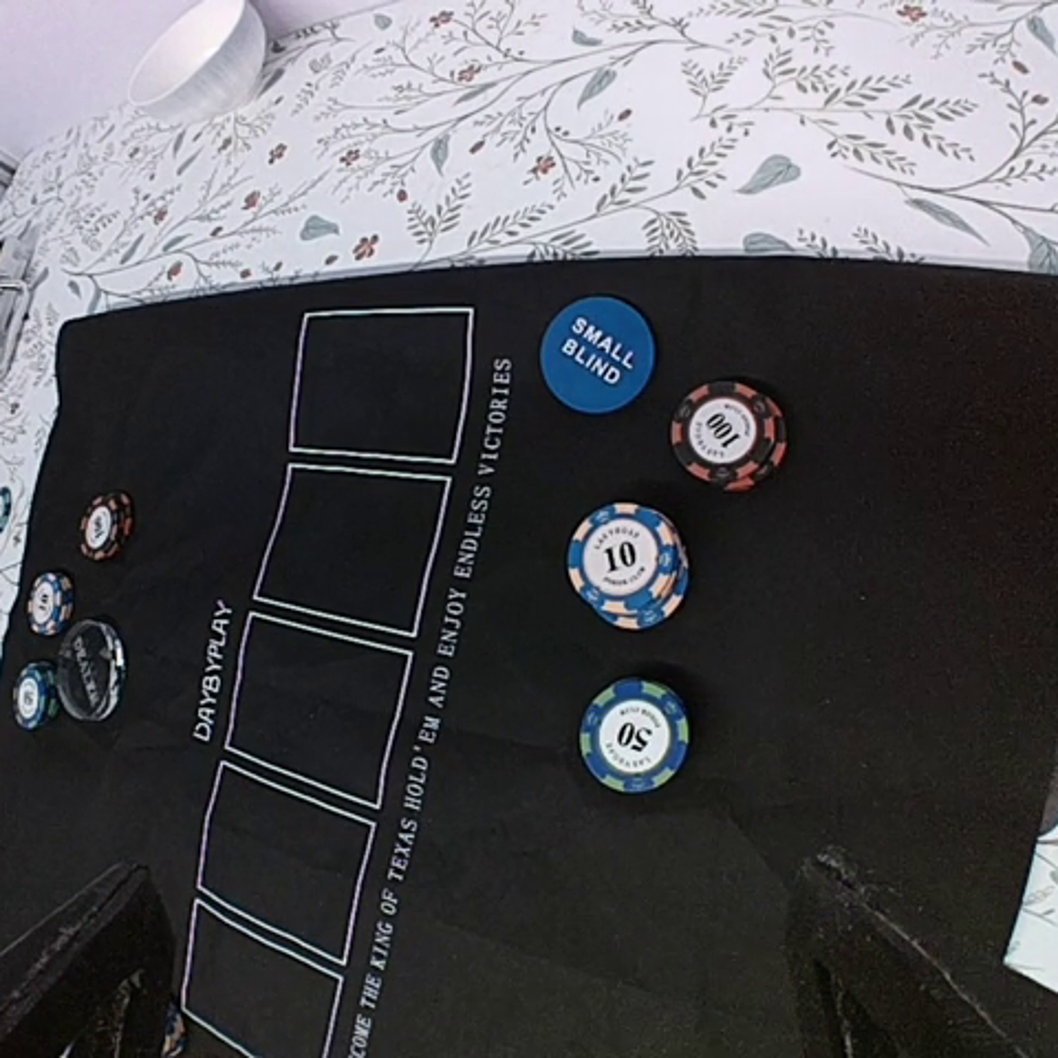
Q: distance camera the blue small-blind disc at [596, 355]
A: Approximately 29.9 cm
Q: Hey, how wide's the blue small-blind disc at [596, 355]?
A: Approximately 4.7 cm
